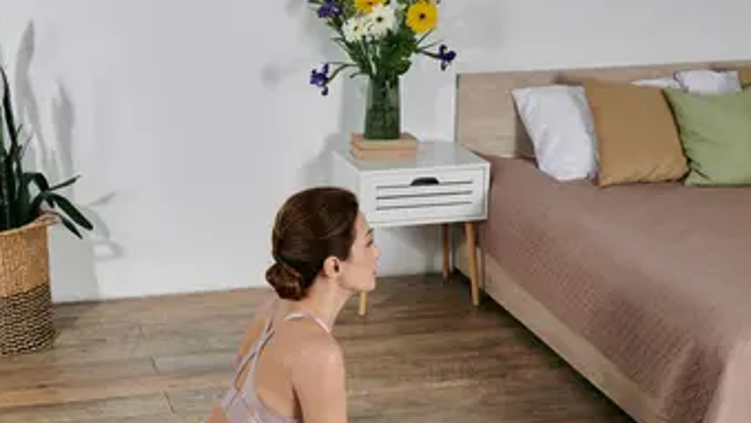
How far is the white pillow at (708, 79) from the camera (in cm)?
460.2
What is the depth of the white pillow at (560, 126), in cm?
438.7
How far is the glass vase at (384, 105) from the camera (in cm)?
437.1
